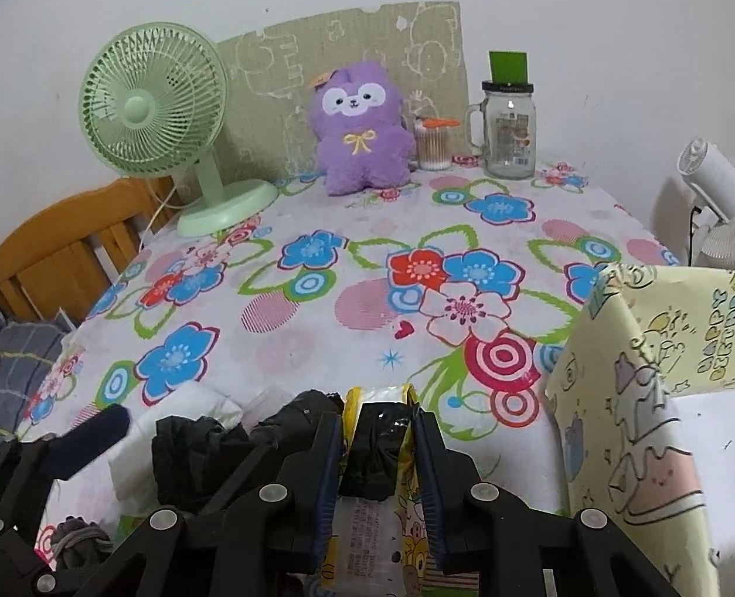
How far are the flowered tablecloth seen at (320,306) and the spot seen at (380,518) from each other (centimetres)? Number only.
21.7
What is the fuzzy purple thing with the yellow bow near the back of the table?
It's a plush stuffed animal with a white face.
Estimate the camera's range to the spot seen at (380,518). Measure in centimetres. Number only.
8.8
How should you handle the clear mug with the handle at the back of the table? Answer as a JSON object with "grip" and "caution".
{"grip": "close gently around the body or hold the handle, keeping it upright", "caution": "it looks like glass, so avoid squeezing hard, knocking it over or dropping it"}
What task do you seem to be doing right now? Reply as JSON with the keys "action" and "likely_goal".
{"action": "holding a crinkly wrapper between the gripper's fingers", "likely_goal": "possibly tidying the wrappers and bags into the open box on the right"}
